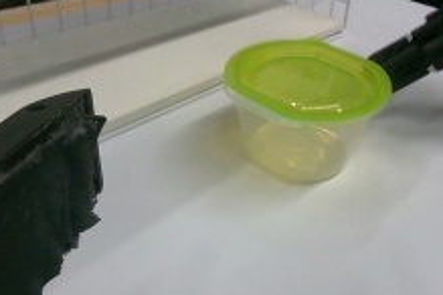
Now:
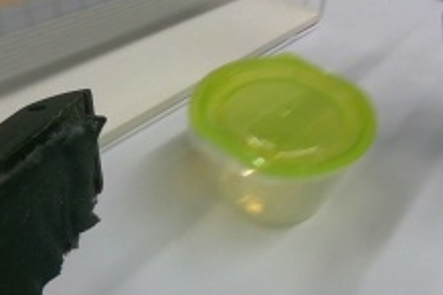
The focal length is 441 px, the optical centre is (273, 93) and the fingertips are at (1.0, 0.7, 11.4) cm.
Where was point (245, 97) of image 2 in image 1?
[274, 69]
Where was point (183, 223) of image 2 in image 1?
[212, 180]
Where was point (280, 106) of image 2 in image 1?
[304, 76]
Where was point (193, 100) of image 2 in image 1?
[227, 70]
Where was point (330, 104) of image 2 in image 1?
[349, 75]
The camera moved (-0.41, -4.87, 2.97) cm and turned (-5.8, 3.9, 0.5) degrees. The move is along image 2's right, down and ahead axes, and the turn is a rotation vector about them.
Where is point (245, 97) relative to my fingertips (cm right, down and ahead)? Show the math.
Match in image 1: (274, 69)
Lens distortion: small
Corrected for the turn = (274, 69) rotated by (5.8, -3.9, -0.5) degrees = (243, 24)
Disparity in y = 24 − 97 = -73 px
Pixels from centre = 24 − 93 = -69 px
Depth = (focal length × move down − pixels from centre × move ahead) / disparity = (441 × (-4.87) − (-69) × 2.97) / (-73) = (-2147.67 − (-204.93)) / (-73) = -1942.74 / (-73) = 26.6 cm
Right of the camera = (x − centre x) × depth / focal length = (245 − 273) × 26.6 / 441 = -1.7 cm
Down from the camera = (y − centre y) × depth / focal length = (97 − 93) × 26.6 / 441 = 0.2 cm
Offset = (right, down, depth) − fingertips = (-1.7, 0.2, 26.6) − (1.0, 0.7, 11.4) = (-2.7, -0.5, 15.2) cm
Between the fingers? no
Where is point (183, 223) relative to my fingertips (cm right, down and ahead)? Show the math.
Match in image 1: (212, 180)
Lens distortion: small
Corrected for the turn = (212, 180) rotated by (5.8, -3.9, -0.5) degrees = (183, 136)
Disparity in y = 136 − 223 = -87 px
Pixels from centre = 136 − 93 = 43 px
Depth = (focal length × move down − pixels from centre × move ahead) / disparity = (441 × (-4.87) − 43 × 2.97) / (-87) = (-2147.67 − 127.71) / (-87) = -2275.38 / (-87) = 26.2 cm
Right of the camera = (x − centre x) × depth / focal length = (183 − 273) × 26.2 / 441 = -5.3 cm
Down from the camera = (y − centre y) × depth / focal length = (223 − 93) × 26.2 / 441 = 7.7 cm
Offset = (right, down, depth) − fingertips = (-5.3, 7.7, 26.2) − (1.0, 0.7, 11.4) = (-6.3, 7.0, 14.8) cm
Between the fingers? no
